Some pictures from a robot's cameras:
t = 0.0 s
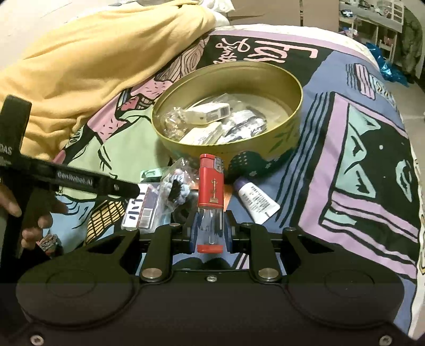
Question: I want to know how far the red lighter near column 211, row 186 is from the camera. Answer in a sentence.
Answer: Its depth is about 14.0 cm.

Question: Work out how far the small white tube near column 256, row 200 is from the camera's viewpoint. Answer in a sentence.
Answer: The depth is 25.5 cm.

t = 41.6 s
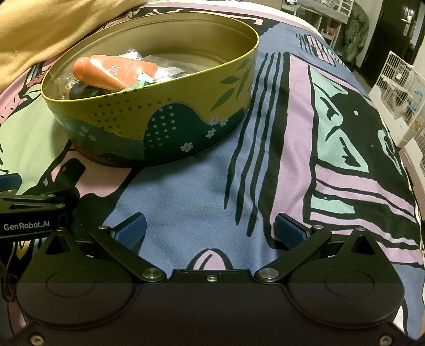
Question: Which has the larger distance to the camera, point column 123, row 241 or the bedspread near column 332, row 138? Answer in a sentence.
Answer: My answer is the bedspread near column 332, row 138.

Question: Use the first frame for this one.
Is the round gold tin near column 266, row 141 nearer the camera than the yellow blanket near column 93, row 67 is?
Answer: Yes

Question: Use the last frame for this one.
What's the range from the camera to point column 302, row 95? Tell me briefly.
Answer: About 23.4 cm from the camera.

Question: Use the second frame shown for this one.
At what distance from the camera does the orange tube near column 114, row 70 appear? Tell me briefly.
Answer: About 16.9 cm.

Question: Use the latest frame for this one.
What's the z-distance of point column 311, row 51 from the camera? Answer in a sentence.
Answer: Point column 311, row 51 sits about 34.6 cm away.

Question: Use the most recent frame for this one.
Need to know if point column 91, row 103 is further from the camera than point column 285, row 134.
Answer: No

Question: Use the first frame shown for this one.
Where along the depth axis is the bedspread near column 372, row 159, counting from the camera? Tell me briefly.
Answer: Roughly 24.9 cm from the viewpoint.

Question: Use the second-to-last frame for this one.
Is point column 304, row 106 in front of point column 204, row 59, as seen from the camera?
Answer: Yes

